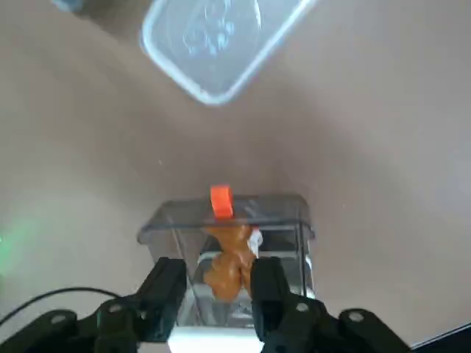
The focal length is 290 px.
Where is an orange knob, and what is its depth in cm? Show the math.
Pixel: (221, 202)
Endpoints: (220, 184), (222, 219)
Apparent size = sqrt((222 - 220)**2 + (219 - 184)**2) = 35 px
Real size ~ 2.7 cm
Distance from the camera = focal length * real size / apparent size = 290 * 2.7 / 35 = 22.4 cm
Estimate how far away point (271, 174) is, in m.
0.333
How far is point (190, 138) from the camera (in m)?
0.328
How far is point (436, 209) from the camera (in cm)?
32.2
